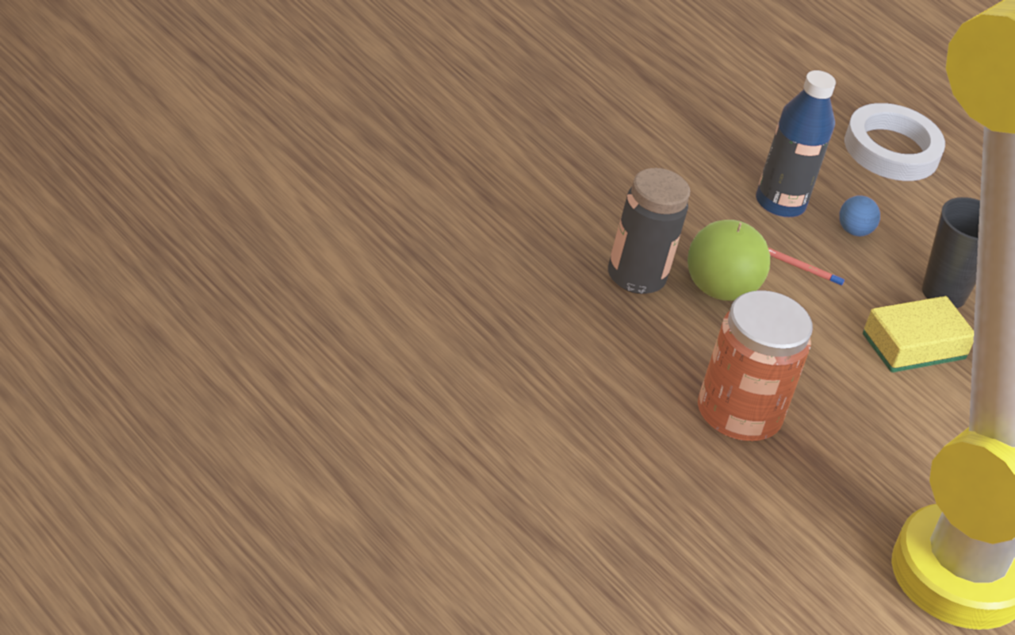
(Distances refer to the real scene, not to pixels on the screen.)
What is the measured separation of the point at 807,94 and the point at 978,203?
20.6 centimetres

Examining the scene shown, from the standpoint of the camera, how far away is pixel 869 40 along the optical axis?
2.628 meters

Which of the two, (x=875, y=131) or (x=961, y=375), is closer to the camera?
(x=961, y=375)

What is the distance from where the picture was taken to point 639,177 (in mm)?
2148

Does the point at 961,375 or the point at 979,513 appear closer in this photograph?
the point at 979,513

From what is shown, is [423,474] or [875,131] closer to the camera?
[423,474]

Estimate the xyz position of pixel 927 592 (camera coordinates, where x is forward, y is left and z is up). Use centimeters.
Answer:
(193.6, -36.7, -24.0)

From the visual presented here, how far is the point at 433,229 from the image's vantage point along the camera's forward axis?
2224 millimetres

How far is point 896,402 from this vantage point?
2153mm

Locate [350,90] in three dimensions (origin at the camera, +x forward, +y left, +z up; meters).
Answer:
(2.373, 0.169, 0.244)

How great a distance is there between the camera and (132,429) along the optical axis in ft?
6.389

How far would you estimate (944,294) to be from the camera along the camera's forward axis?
226.3 cm

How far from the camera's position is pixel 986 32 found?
65.77 inches

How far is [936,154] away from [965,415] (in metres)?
0.391

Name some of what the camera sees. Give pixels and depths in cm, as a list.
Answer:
- sponge [918,334]: 218.1 cm
- ball [859,216]: 230.9 cm

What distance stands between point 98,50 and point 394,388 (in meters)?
0.567

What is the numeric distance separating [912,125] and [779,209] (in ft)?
0.800

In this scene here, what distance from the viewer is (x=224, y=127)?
2287 mm
